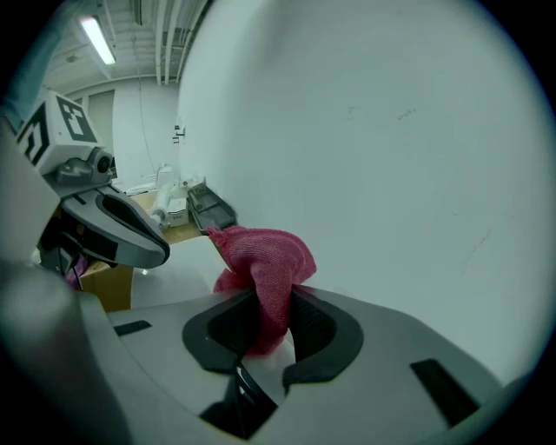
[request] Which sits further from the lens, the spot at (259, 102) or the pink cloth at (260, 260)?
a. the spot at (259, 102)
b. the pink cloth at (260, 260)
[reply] a
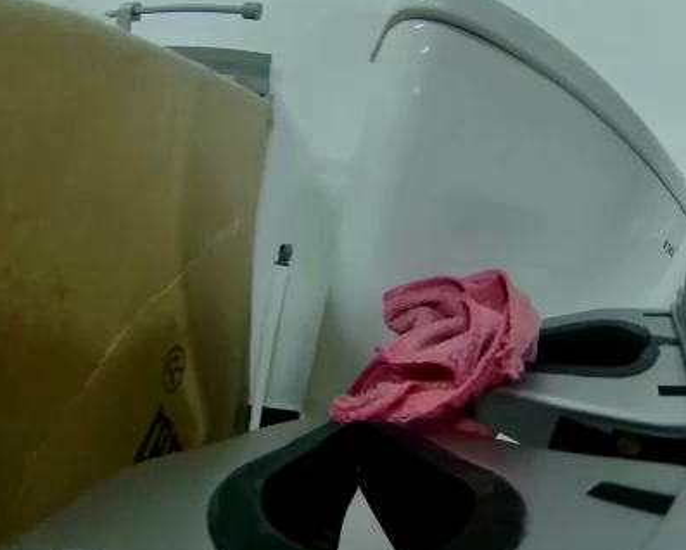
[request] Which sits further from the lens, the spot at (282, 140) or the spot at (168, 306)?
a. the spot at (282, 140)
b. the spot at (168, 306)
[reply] a
